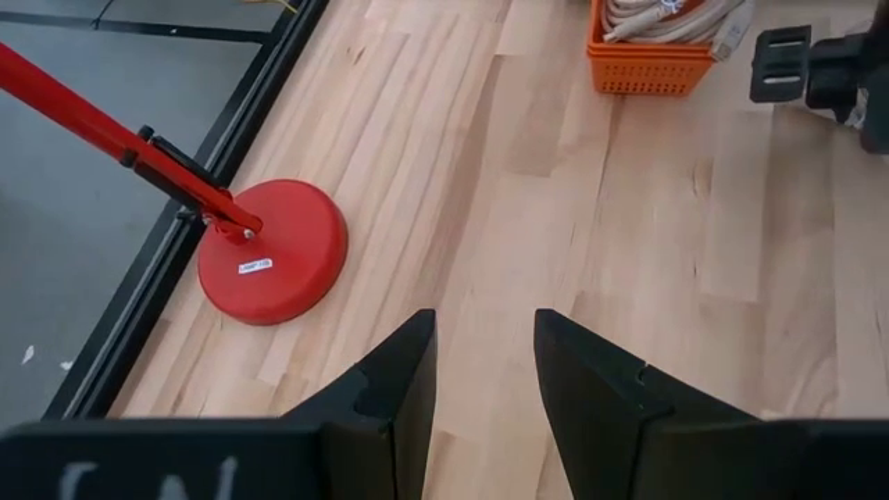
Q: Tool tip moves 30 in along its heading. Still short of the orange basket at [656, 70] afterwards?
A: No
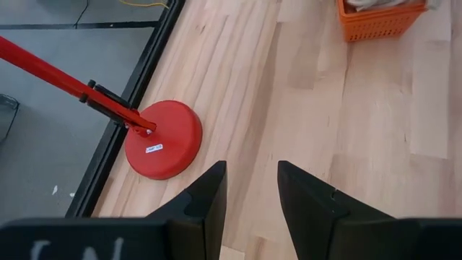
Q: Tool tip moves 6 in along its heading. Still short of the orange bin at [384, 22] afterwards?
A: Yes
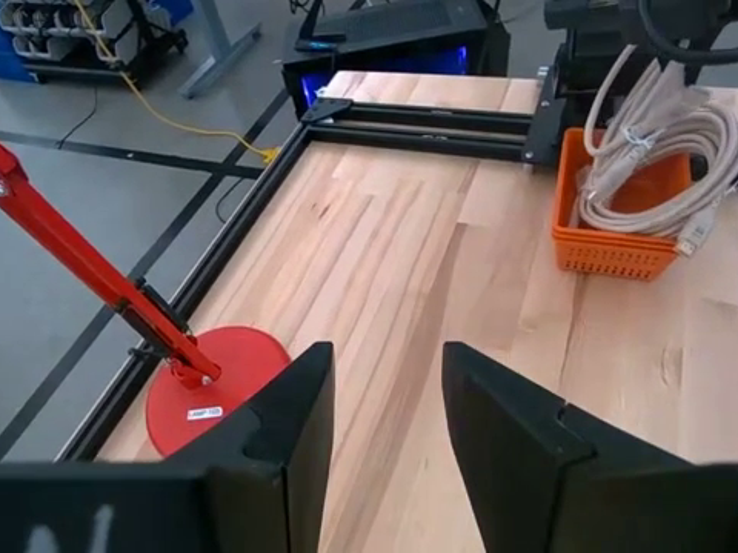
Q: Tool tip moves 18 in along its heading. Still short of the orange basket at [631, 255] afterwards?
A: No
